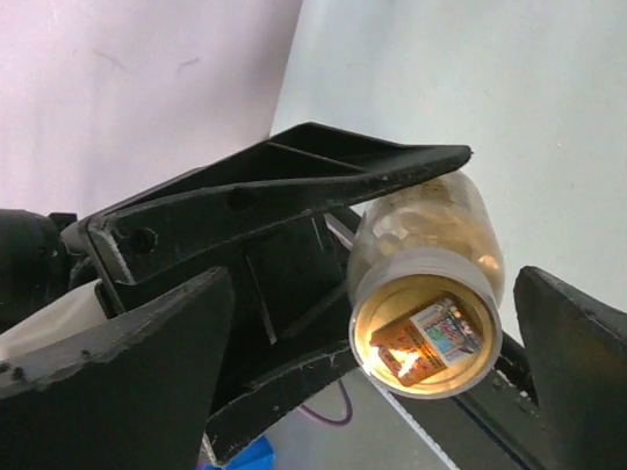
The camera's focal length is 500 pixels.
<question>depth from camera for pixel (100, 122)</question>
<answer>67.0 cm.</answer>
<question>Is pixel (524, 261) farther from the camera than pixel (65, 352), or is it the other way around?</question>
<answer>Pixel (524, 261).</answer>
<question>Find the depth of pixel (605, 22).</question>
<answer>35.2 cm.</answer>
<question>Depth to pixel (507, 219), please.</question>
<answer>43.3 cm.</answer>
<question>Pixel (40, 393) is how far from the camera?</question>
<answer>6.9 cm.</answer>
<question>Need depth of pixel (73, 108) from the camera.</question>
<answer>64.5 cm.</answer>
